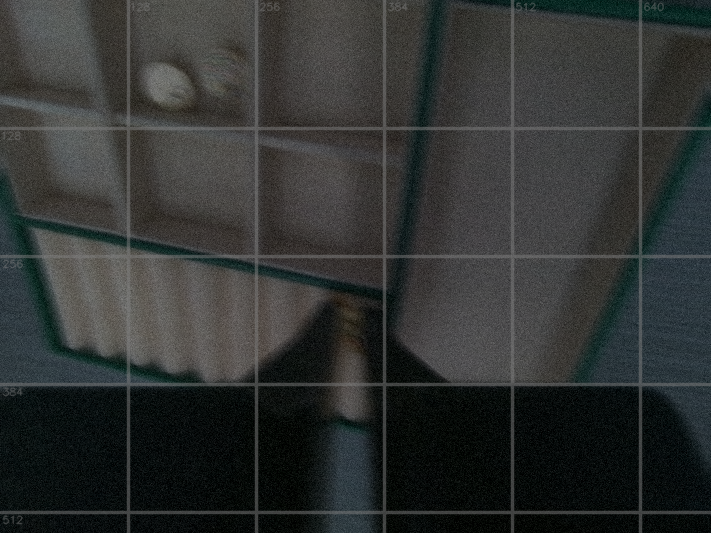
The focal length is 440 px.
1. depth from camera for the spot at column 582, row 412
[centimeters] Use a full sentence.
From the lens, the spot at column 582, row 412 is about 3.4 centimetres away.
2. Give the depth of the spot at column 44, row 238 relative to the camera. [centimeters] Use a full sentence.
The depth at the spot at column 44, row 238 is 16.8 centimetres.
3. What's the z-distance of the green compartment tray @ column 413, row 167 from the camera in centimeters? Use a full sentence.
The distance between the lens and the green compartment tray @ column 413, row 167 is 12.1 centimetres.
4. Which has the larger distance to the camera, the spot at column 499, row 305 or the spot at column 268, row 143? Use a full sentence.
Measured from the camera, the farther of the spot at column 499, row 305 and the spot at column 268, row 143 is the spot at column 499, row 305.
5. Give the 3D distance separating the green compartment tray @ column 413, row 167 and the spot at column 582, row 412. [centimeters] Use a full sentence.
A straight line from the green compartment tray @ column 413, row 167 to the spot at column 582, row 412 would be 9.6 centimetres long.
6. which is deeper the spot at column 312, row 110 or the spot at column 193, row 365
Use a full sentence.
Of the spot at column 312, row 110 and the spot at column 193, row 365, the more distant from the viewpoint is the spot at column 193, row 365.
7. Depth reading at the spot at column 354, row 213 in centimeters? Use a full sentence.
The depth of the spot at column 354, row 213 is 14.9 centimetres.
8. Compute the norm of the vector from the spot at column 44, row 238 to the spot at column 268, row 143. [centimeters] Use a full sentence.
The vector from the spot at column 44, row 238 to the spot at column 268, row 143 has a length of 10.6 centimetres.
